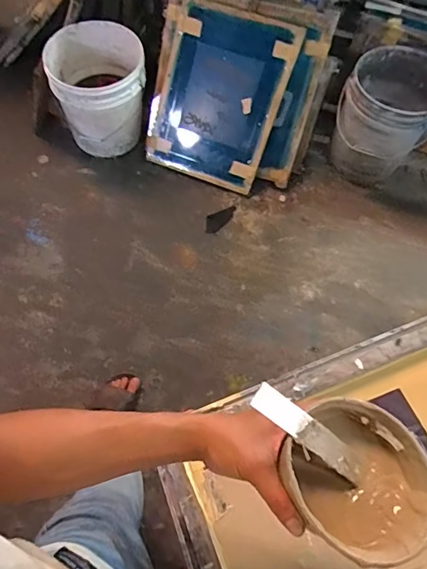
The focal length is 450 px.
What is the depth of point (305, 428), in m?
0.358
